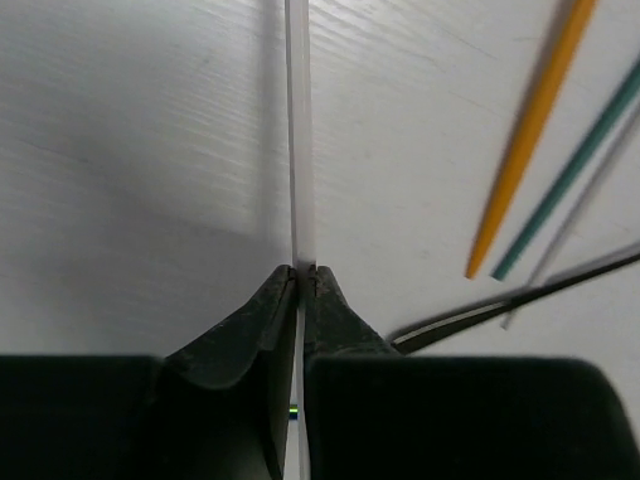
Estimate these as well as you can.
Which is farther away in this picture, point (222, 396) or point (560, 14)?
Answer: point (560, 14)
